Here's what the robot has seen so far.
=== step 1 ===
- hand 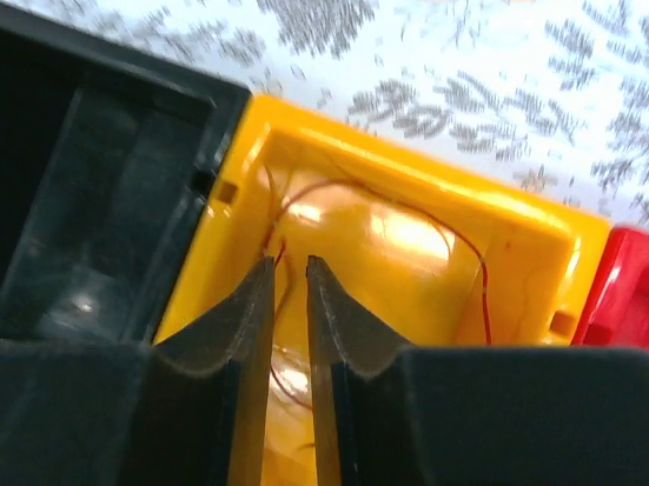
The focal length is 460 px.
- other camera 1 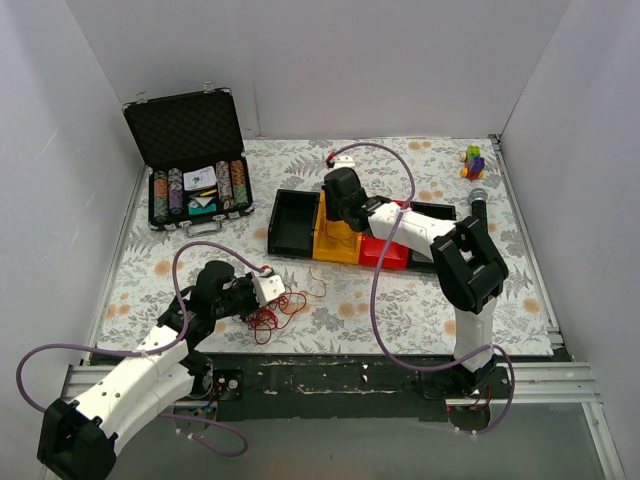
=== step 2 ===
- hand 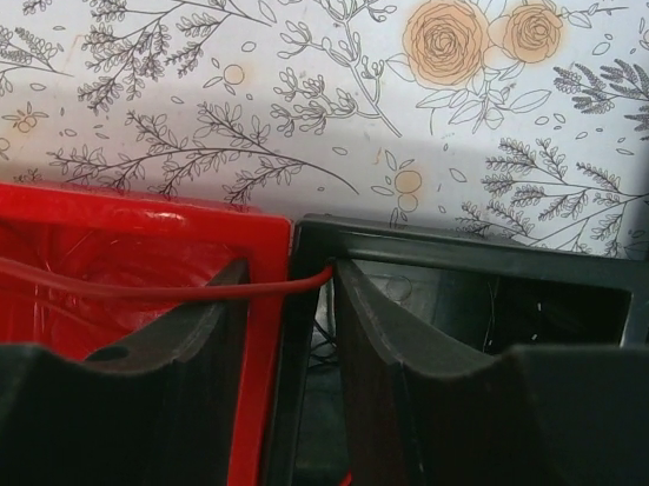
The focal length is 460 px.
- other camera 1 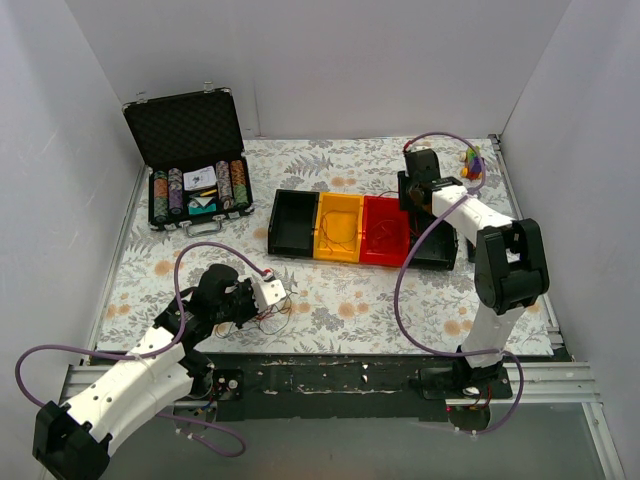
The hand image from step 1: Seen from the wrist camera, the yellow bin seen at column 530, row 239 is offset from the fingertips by 7.9 cm to the right.
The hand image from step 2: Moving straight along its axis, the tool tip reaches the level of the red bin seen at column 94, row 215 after 0.7 cm.
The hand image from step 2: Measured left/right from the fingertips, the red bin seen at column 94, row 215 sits 6.0 cm to the left.
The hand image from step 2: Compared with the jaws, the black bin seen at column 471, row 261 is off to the right.
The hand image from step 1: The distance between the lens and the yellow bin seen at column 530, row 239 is 15.1 cm.
